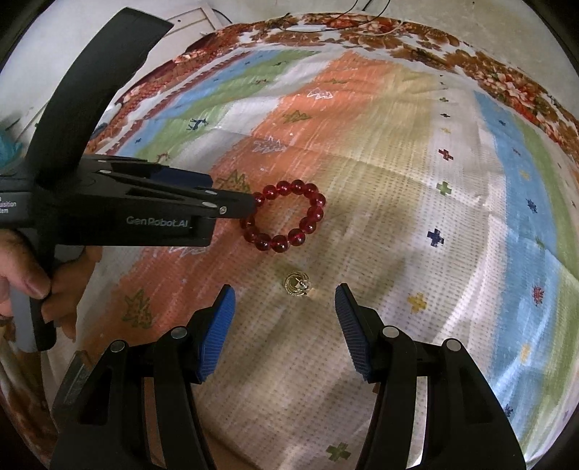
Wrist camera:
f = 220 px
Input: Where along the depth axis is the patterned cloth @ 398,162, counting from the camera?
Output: It's roughly 0.195 m from the lens.
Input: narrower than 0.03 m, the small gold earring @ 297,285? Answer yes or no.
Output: yes
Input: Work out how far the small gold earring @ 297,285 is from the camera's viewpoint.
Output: 0.155 m from the camera.
